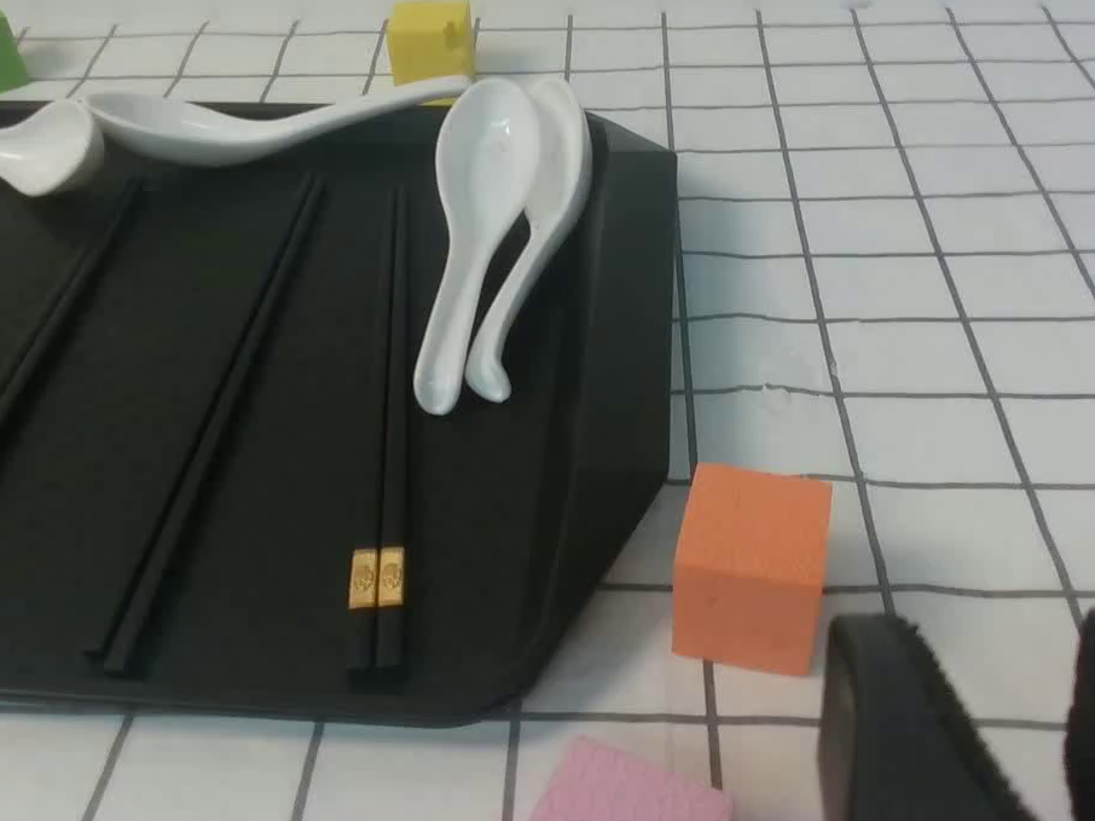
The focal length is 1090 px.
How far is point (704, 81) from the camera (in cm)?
53.4
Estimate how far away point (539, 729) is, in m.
0.27
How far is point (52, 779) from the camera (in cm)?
27.3
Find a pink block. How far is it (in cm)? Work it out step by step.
Pixel: (625, 801)
Edge pixels: (543, 793), (725, 793)
Size in pixels = 725 - 543 = 182 px
Real size ≈ 3.7 cm
Depth = focal length × real size / size in pixels = 1090 × 3.7 / 182 = 22.2 cm
